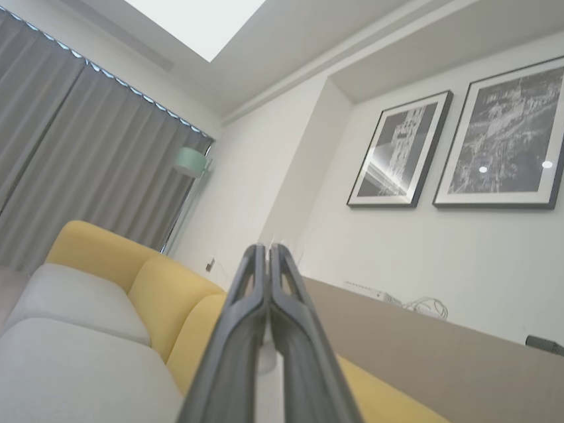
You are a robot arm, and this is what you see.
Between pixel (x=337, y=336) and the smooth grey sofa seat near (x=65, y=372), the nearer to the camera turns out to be the smooth grey sofa seat near (x=65, y=372).
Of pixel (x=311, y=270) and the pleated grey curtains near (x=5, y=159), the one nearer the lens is pixel (x=311, y=270).
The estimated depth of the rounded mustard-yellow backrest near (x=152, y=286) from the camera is 1.86 m.
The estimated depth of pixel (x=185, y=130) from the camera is 3.33 m.
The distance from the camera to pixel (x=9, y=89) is 2.47 m.
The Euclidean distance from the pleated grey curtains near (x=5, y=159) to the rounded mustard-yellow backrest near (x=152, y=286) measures 1.83 m.
